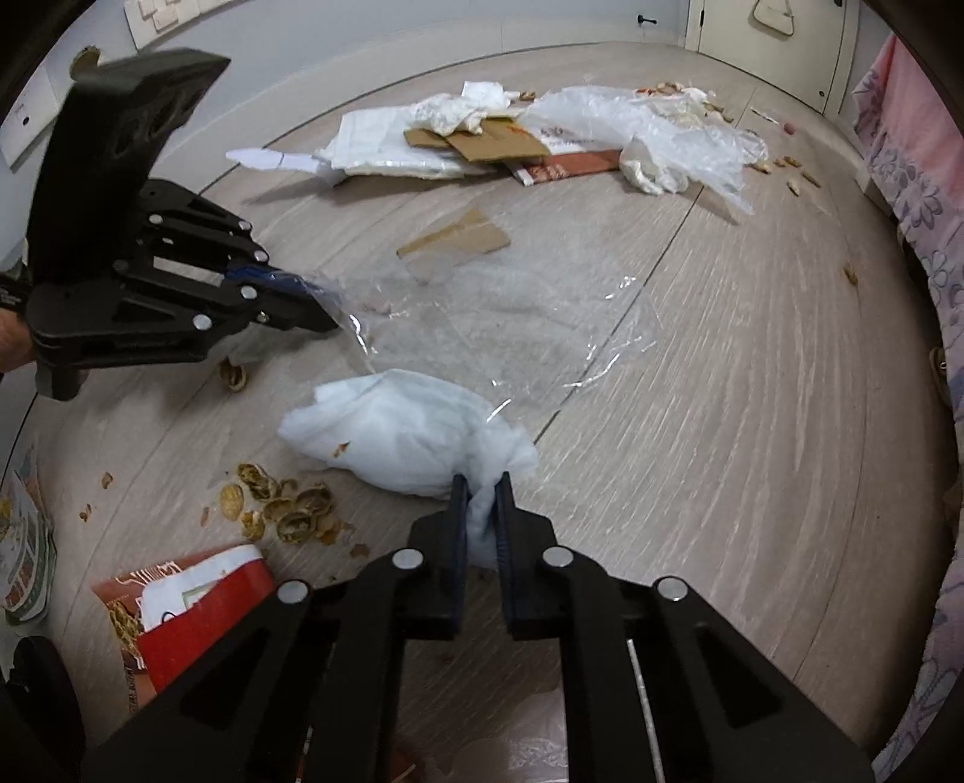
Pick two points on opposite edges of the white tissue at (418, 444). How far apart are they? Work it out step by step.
Actual size ~ 4.8 cm
Edges: (390, 491), (456, 384)
Size in the image = sqrt((456 - 390)**2 + (491 - 384)**2) = 126 px
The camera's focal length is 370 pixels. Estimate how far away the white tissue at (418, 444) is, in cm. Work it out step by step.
Depth = focal length * actual size / size in the image = 370 * 4.8 / 126 = 14.1 cm
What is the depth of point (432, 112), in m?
0.226
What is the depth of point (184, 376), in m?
0.175
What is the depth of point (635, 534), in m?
0.122
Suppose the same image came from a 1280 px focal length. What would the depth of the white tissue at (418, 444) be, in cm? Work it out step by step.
Depth = focal length * actual size / size in the image = 1280 * 4.8 / 126 = 48.8 cm
